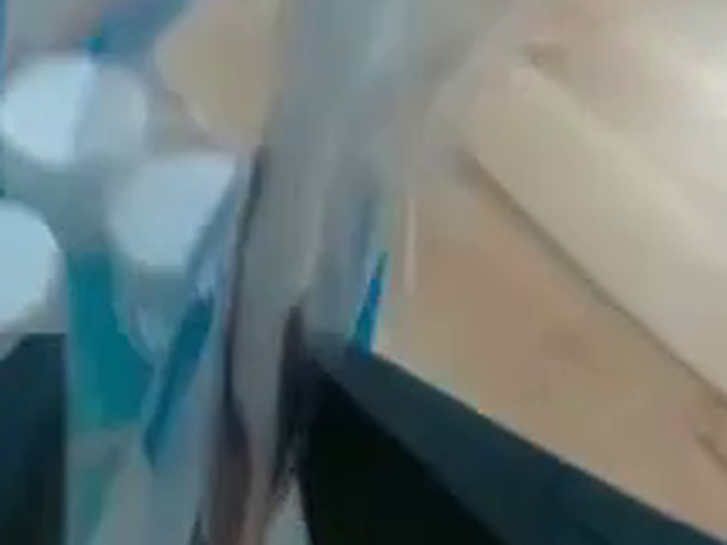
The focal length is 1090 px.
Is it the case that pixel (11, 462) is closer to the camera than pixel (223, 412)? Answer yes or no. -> yes
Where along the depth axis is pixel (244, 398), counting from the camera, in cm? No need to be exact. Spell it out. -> twelve centimetres
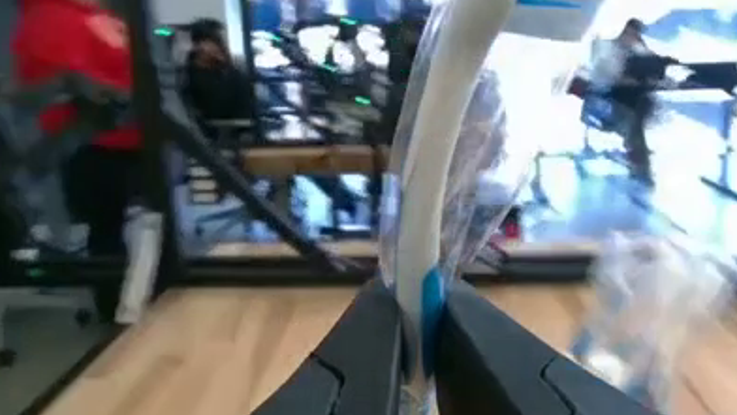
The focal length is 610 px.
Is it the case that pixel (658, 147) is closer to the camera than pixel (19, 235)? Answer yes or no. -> no
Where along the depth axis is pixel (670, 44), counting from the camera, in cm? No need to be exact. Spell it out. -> three hundred eighty-one centimetres
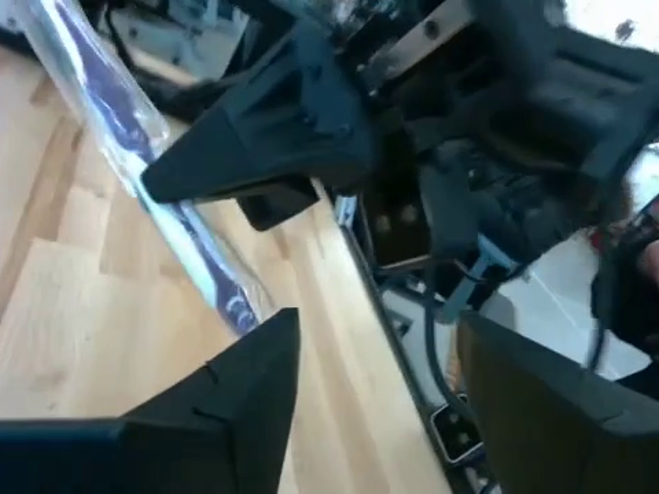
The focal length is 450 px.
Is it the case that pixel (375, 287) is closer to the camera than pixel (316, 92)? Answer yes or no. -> no
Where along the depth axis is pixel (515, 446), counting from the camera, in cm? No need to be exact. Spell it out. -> eight centimetres
